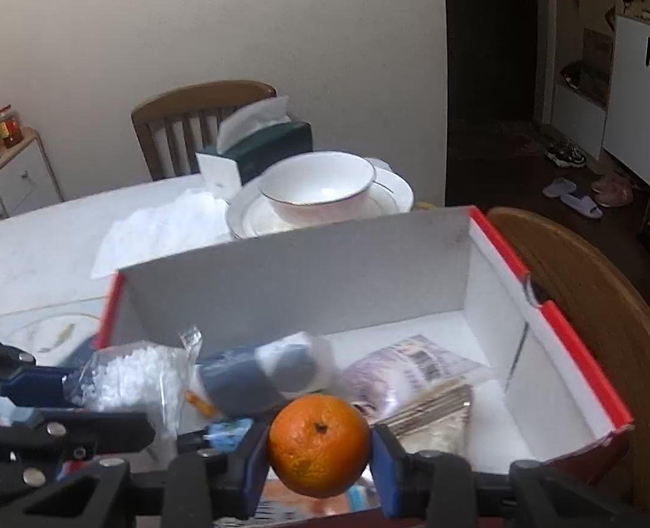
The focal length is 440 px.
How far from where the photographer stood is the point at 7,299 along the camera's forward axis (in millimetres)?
509

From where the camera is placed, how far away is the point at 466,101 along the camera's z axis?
2828mm

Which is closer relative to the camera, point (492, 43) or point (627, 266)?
point (627, 266)

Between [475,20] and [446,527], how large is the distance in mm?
3091

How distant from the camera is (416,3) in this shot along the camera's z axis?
1125 mm

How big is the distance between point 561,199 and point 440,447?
2171 mm

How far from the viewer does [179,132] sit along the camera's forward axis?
1.299 metres

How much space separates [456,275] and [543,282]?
0.171 metres

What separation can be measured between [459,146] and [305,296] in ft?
8.195

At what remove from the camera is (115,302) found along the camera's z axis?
297mm

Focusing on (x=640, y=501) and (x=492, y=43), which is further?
(x=492, y=43)

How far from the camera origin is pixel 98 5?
40.93 inches

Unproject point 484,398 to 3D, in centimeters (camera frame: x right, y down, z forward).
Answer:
(12.4, 10.1, 32.1)

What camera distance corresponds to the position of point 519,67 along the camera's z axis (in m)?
2.690

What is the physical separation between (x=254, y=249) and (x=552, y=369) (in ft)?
0.730

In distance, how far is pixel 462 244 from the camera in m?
0.357

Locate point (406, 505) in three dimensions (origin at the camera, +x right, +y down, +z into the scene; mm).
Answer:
(19, 54, 91)

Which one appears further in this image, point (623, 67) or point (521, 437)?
point (623, 67)

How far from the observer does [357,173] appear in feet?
1.532

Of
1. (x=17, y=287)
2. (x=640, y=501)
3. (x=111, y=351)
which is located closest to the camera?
(x=111, y=351)

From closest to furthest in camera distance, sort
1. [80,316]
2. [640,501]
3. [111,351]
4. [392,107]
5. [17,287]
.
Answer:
[111,351]
[640,501]
[80,316]
[17,287]
[392,107]

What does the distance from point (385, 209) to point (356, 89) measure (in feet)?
3.025

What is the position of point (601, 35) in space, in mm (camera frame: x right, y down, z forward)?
(1532, -1354, 1947)
